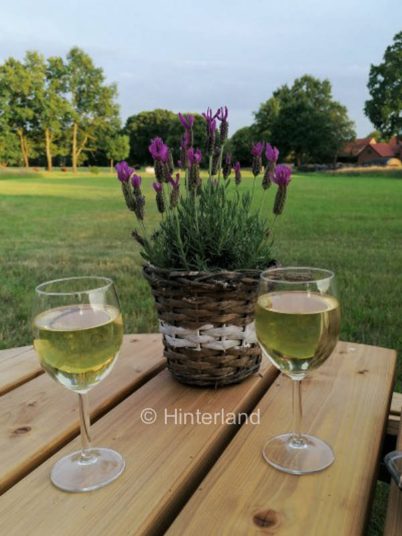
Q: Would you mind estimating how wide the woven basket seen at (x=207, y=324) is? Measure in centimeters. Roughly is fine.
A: 16
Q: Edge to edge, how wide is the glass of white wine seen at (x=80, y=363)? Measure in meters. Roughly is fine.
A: 0.07
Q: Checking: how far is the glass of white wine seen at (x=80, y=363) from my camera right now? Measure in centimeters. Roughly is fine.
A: 71
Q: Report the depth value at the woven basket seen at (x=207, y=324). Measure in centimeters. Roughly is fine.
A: 87
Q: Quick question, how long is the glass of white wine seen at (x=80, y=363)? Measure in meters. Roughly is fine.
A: 0.20
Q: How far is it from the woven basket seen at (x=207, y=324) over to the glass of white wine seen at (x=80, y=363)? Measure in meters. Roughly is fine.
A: 0.20
